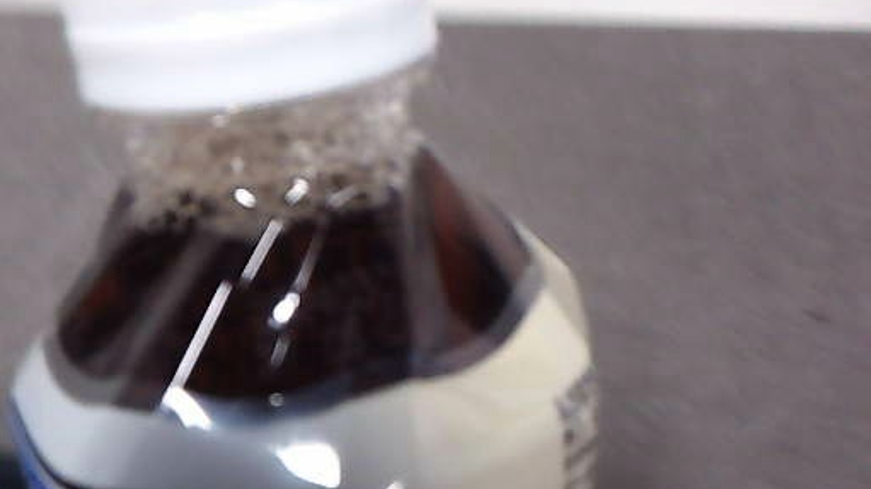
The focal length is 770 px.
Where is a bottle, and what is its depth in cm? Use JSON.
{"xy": [304, 396], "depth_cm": 6.2}
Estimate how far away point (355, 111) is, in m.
0.066
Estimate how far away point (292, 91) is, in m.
0.062
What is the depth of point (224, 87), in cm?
6.1
